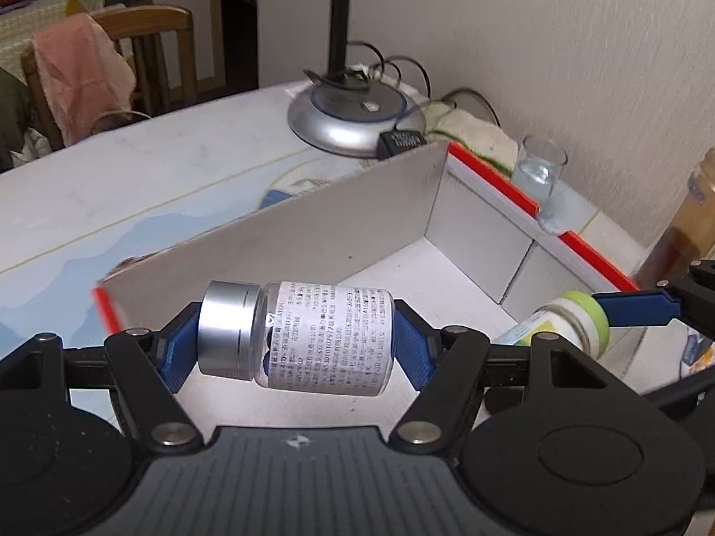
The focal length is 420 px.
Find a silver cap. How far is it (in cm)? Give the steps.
Position in the image: (231, 307)
Endpoints: (198, 327), (263, 333)
Size in pixels = sqrt((263 - 198)^2 + (333 - 327)^2) = 65 px
Real size ≈ 2.0 cm
Distance = focal length * real size / size in pixels = 420 * 2.0 / 65 = 12.9 cm
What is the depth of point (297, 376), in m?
0.126
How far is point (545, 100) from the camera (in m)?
0.500
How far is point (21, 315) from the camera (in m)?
0.303
